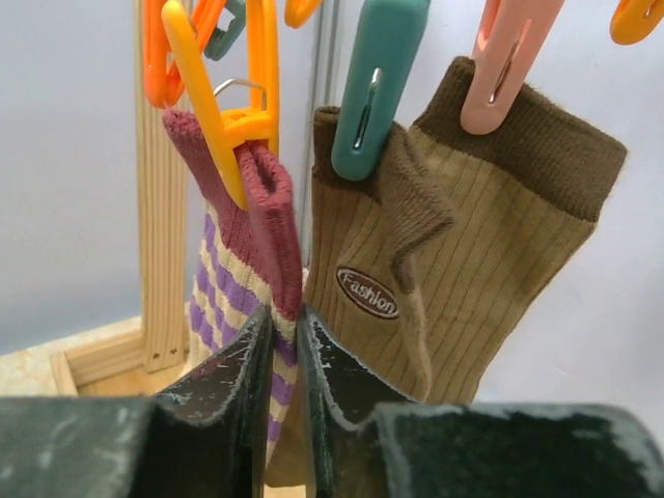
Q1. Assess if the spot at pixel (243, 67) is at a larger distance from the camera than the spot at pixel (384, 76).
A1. Yes

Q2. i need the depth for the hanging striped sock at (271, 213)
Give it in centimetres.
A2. Roughly 10.8 cm from the viewpoint.

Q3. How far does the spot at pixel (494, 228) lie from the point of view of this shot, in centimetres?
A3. About 17.0 cm from the camera.

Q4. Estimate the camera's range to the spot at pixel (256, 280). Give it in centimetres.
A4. It's about 13.6 cm away.

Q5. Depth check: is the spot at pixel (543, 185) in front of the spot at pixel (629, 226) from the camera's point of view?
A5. Yes

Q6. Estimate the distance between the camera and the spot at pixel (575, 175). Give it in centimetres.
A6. Around 15.4 cm.

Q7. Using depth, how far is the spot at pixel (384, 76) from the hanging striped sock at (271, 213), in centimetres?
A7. ~4.3 cm

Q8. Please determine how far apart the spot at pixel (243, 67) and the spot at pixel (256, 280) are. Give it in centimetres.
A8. About 56.4 cm, straight-line.

